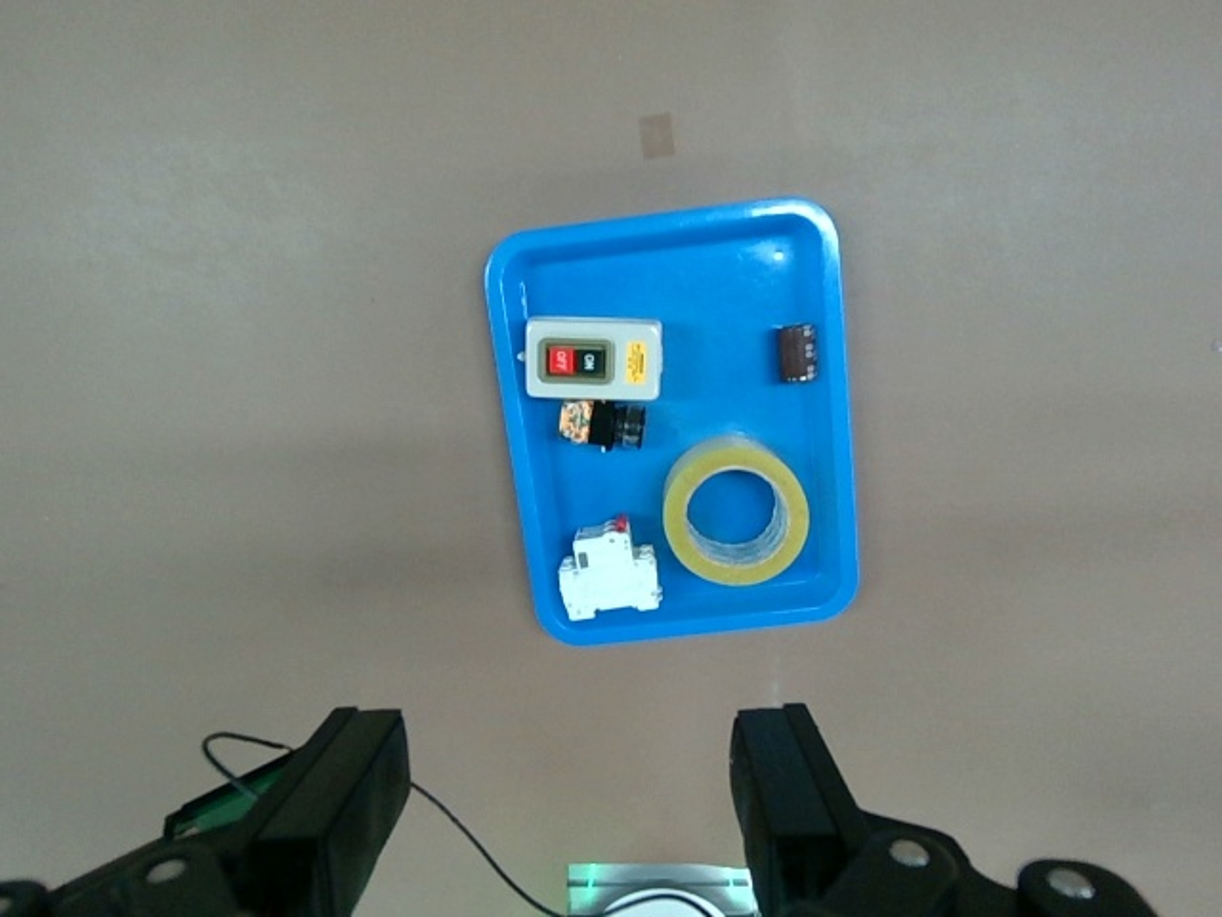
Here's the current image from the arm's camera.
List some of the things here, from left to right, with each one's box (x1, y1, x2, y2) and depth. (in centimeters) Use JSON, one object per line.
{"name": "blue plastic tray", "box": [485, 199, 857, 646], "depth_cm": 57.5}
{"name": "white circuit breaker", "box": [558, 516, 663, 621], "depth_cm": 58.9}
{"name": "yellow tape roll", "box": [663, 436, 810, 586], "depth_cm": 57.7}

